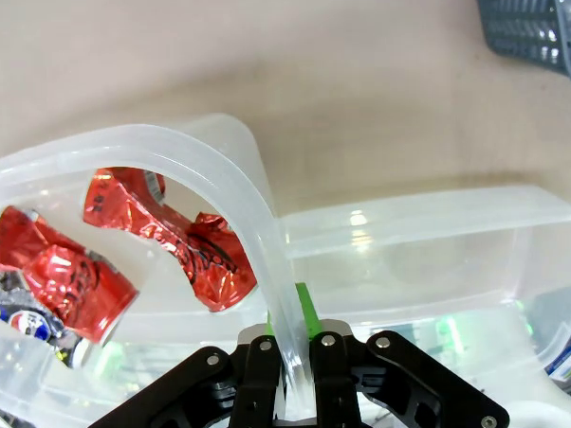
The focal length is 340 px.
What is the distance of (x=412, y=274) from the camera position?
0.354m

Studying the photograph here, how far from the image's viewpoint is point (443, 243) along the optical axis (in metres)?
0.334

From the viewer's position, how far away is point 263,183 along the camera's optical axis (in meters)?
0.313

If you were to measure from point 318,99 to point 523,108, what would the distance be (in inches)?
7.86

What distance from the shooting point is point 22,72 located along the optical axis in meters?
0.280

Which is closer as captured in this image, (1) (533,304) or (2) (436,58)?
(2) (436,58)

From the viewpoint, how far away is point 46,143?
1.040 ft

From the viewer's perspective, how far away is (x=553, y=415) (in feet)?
0.964

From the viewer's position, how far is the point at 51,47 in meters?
0.269

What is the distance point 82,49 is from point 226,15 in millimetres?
151

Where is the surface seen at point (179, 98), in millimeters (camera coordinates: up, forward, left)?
(105, 290, 95)

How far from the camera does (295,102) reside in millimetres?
285

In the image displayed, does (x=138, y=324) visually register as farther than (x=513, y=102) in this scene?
Yes

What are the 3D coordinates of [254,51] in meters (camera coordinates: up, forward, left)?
(0.138, 0.268, 0.026)

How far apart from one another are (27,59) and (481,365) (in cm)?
65.8

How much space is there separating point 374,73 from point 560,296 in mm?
370

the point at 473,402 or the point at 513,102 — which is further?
the point at 513,102
